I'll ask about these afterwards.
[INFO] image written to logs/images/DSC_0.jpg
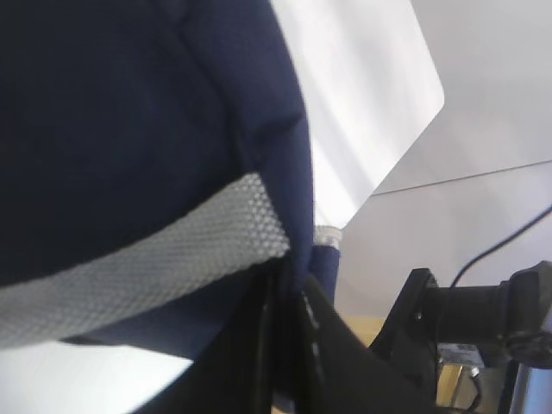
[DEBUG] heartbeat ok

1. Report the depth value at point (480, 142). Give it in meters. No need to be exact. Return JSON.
{"value_m": 0.90}
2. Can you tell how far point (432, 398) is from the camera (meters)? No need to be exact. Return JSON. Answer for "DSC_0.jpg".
{"value_m": 0.55}
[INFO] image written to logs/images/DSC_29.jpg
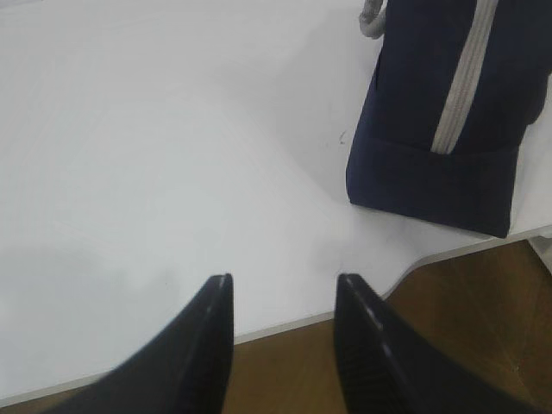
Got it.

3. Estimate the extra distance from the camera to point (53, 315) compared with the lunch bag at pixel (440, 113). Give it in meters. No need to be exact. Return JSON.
{"value_m": 0.05}
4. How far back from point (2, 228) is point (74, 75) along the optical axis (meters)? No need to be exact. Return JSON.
{"value_m": 0.14}
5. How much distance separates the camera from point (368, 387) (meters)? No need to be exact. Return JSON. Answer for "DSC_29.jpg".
{"value_m": 0.08}
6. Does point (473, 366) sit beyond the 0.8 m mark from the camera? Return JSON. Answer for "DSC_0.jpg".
{"value": false}
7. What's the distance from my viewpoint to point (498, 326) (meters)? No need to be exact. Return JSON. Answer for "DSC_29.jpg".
{"value_m": 1.07}
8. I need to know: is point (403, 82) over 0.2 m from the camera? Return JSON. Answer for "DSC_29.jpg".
{"value": true}
